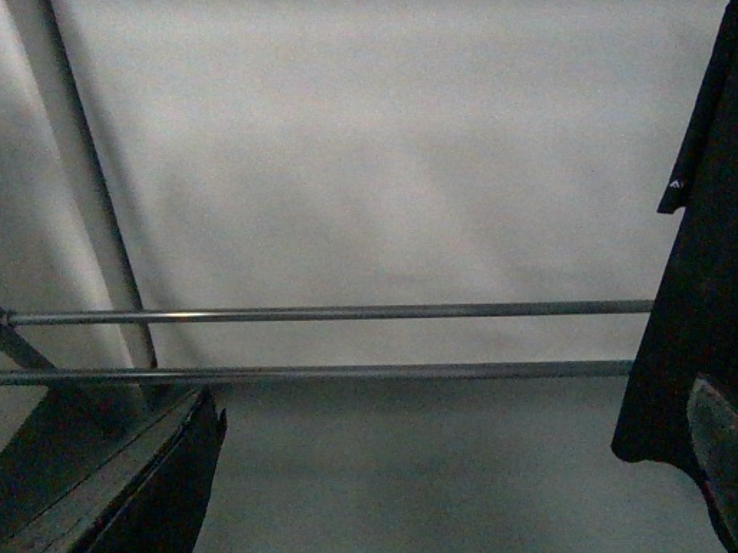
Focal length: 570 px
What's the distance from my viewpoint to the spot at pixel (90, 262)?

4.7 ft

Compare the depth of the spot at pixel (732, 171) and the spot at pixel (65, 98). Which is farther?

the spot at pixel (65, 98)

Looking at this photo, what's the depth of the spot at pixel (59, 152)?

4.2 ft

